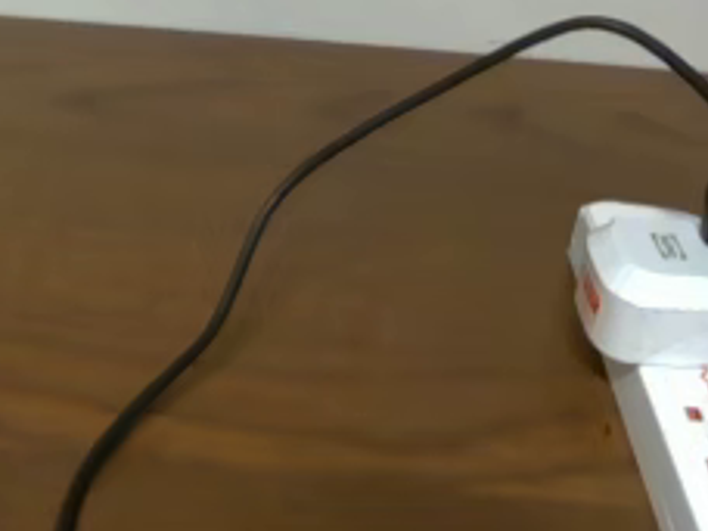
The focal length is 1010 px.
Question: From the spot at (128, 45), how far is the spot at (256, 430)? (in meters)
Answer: 0.322 m.

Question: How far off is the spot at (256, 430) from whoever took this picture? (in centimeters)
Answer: 34.1 cm.

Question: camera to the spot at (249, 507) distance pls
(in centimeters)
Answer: 31.4 cm.

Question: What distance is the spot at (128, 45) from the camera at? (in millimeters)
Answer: 584 mm.

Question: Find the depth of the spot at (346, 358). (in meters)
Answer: 0.375 m.

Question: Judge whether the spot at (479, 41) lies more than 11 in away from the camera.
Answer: Yes.

